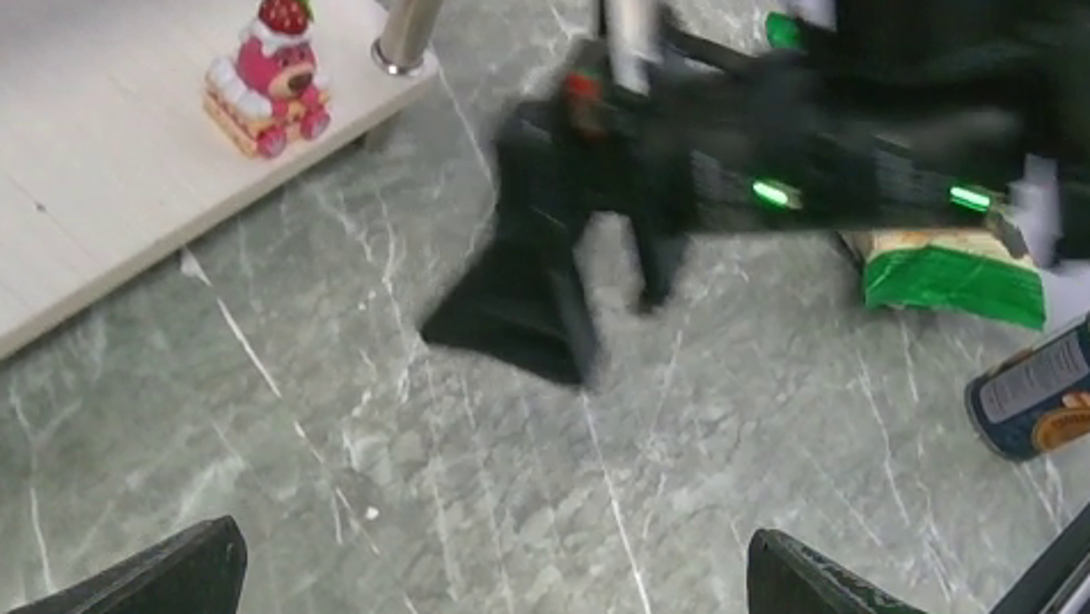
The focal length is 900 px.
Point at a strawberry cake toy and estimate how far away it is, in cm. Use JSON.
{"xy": [266, 99], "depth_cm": 41.1}
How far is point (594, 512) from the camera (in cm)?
50.2
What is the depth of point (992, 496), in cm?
63.7
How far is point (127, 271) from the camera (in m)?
0.391
